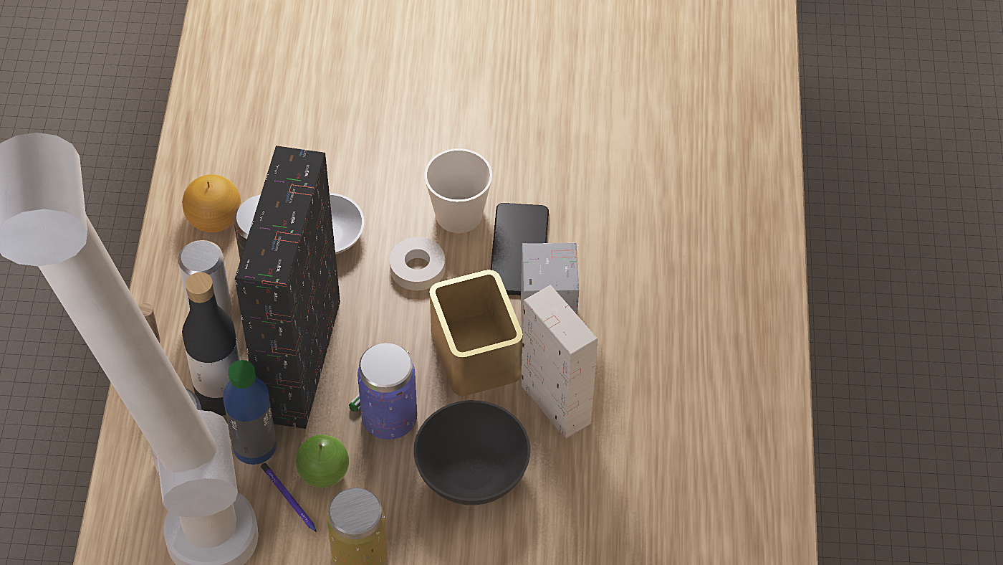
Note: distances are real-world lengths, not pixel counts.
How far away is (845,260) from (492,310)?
104.3 cm

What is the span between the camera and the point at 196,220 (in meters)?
2.534

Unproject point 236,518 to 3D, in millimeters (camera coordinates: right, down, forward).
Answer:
(-301, 268, 2294)

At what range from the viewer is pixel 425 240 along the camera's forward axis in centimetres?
254.6

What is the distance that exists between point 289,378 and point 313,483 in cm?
12.6

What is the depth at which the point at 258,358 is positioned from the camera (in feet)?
7.529

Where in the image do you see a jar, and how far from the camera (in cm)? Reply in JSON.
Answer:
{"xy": [357, 528], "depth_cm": 220.9}

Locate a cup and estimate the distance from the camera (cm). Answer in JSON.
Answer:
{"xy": [458, 188], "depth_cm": 259.7}

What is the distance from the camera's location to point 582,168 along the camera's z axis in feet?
8.664

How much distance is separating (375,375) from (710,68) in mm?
728

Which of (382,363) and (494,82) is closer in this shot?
(382,363)

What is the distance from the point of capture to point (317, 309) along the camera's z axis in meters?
2.363

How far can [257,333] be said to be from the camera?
88.68 inches

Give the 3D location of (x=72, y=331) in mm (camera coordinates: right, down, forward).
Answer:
(-694, 79, 3261)

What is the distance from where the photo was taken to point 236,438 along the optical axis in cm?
233.7

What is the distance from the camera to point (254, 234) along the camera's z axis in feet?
7.236

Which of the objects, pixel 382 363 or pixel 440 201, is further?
pixel 440 201

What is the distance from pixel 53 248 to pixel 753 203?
3.641ft

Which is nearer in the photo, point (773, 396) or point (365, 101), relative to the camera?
point (773, 396)
